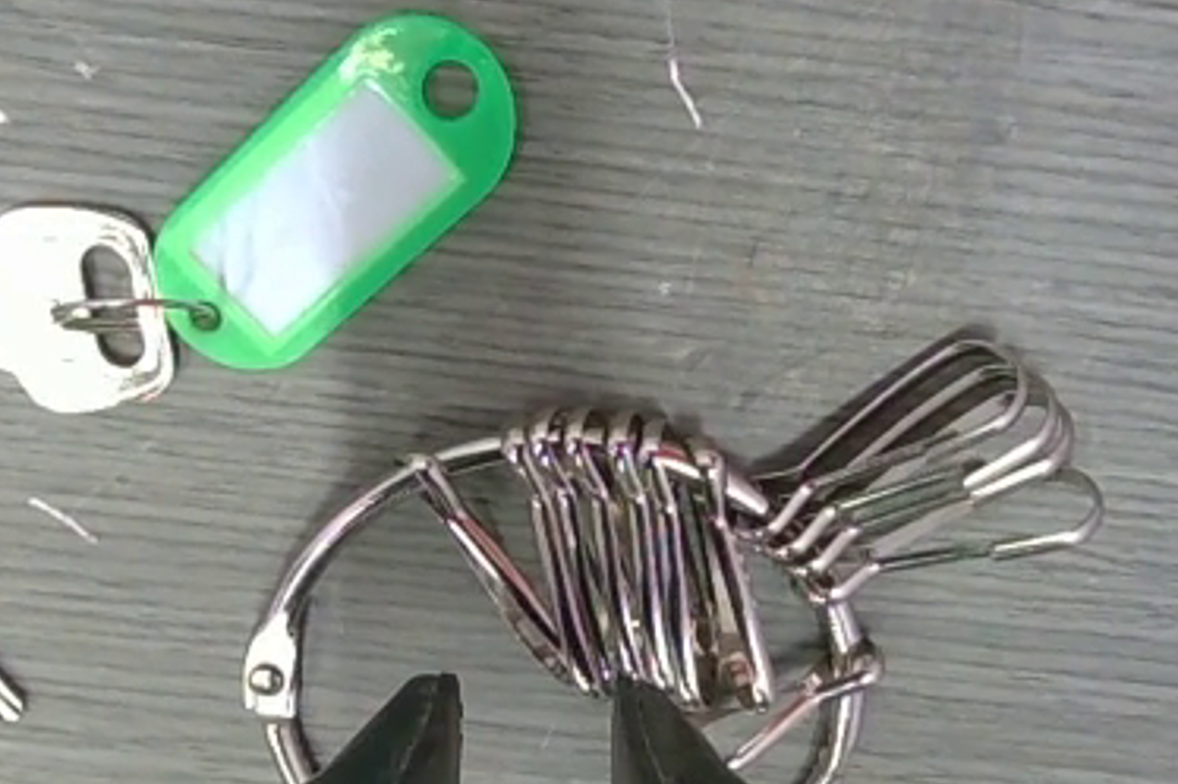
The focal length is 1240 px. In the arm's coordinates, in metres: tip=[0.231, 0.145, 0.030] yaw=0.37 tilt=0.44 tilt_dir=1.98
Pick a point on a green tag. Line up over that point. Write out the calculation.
Green tag: at (360, 168)
Going straight down, the gripper lands at: (536, 637)
Error right in the picture ≈ -0.020 m
Error up in the picture ≈ 0.060 m
Picture right, in the arm's axes = (cos(yaw), sin(yaw)) = (cos(0.37), sin(0.37)) = (0.932, 0.362)
Picture up, in the arm's axes = (-sin(yaw), cos(yaw)) = (-0.362, 0.932)
Move = error right × picture right + error up × picture up = -0.020 × (0.932, 0.362) + 0.060 × (-0.362, 0.932) = (-0.040, 0.049) m
Target = tip + move = (0.231, 0.145) + (-0.040, 0.049) = (0.191, 0.194) m
Length of the move = √((-0.040)² + 0.049²) = 0.063 m
Lined up already (within 0.02 m)? 0.063 ≥ 0.02, so no
